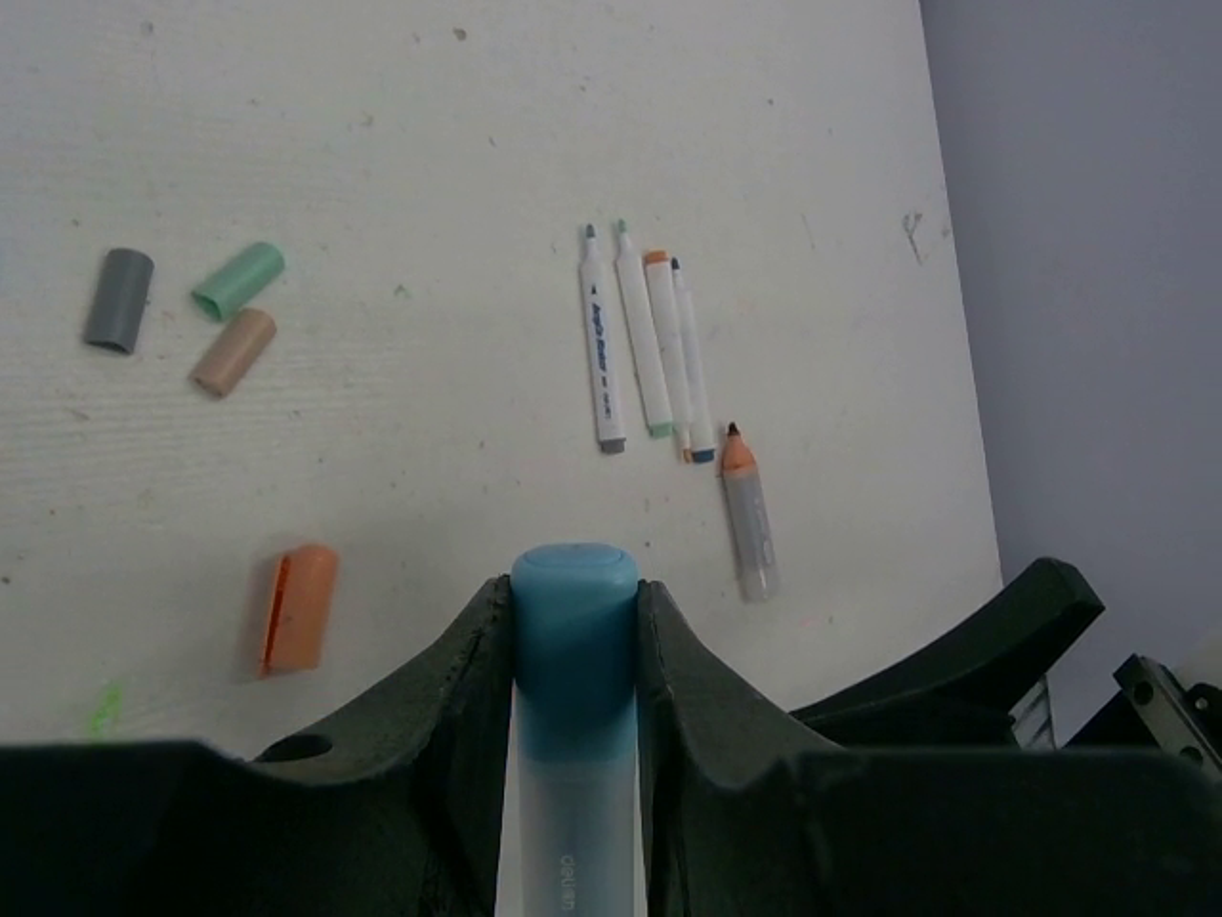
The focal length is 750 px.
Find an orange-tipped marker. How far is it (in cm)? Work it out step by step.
Location: (739, 472)
Endpoints: (733, 423), (763, 600)
Size in pixels = √((763 − 733)² + (600 − 423)²) = 180 px
True size ≈ 10.3 cm
Distance from the camera = focal length × true size ÷ size in pixels = 750 × 10.3 ÷ 180 = 42.9 cm
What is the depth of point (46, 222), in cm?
21.6
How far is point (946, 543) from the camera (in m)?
0.626
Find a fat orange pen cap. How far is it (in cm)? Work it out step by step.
Location: (302, 587)
Endpoints: (287, 670), (311, 544)
Size in pixels = √((311 − 287)² + (670 − 544)²) = 128 px
True size ≈ 4.0 cm
Distance from the camera = focal length × true size ÷ size in pixels = 750 × 4.0 ÷ 128 = 23.4 cm
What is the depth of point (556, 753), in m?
0.142
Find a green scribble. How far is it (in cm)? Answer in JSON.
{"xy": [104, 717], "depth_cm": 21.6}
